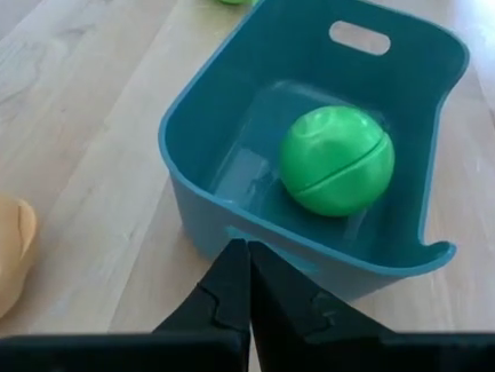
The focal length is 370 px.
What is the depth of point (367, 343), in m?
0.040
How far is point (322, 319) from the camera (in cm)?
6.2
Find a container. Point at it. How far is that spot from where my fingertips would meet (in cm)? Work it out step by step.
Where the fingertips would meet: at (251, 260), depth ≈ 11.0 cm
Container: at (280, 71), depth ≈ 23.0 cm
Ahead = object depth - fingertip depth = 23.0 - 11.0 = 12.0 cm
Right of the fingertips ≈ 3.0 cm
Down from the fingertips ≈ -9.6 cm
Total distance = sqrt(ahead^2 + right^2 + down^2) = sqrt(12.0^2 + 3.0^2 + (-9.6)^2) = 15.7 cm
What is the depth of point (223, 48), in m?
0.163
